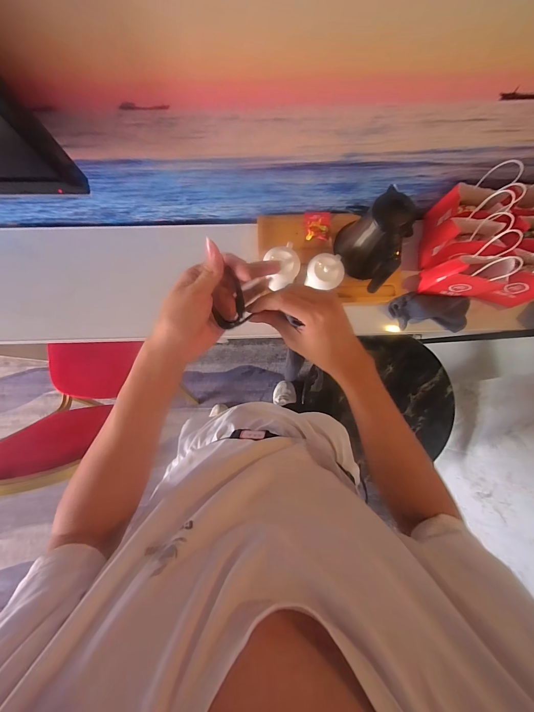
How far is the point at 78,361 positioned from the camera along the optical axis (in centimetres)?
105.1

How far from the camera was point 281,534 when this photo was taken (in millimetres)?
276

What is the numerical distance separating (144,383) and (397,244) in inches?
20.98

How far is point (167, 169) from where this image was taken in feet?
2.011

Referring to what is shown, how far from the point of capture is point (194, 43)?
0.421 meters

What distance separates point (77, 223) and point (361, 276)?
2.428 feet

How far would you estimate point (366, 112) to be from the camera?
515mm

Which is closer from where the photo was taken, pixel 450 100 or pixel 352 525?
pixel 352 525

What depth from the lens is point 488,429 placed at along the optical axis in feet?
2.929

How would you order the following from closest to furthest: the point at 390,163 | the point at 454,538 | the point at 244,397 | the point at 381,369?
the point at 454,538 → the point at 390,163 → the point at 381,369 → the point at 244,397

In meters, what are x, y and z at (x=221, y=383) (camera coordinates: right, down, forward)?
(-0.218, 0.132, 1.448)

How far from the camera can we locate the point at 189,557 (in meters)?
0.249

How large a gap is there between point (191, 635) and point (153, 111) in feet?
2.131

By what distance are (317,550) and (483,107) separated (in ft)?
2.298

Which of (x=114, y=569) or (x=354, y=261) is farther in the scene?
(x=354, y=261)

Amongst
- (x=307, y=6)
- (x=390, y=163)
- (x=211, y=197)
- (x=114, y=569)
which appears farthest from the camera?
(x=211, y=197)

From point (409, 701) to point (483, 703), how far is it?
4.5 cm

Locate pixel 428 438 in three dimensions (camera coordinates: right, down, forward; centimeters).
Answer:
(50.4, 25.6, 95.2)

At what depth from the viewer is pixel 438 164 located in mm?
630

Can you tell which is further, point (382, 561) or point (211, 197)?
point (211, 197)

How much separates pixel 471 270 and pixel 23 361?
1749 mm

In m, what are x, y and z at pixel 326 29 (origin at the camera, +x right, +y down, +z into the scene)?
(0.084, -0.462, 0.431)

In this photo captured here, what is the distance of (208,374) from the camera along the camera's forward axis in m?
1.437
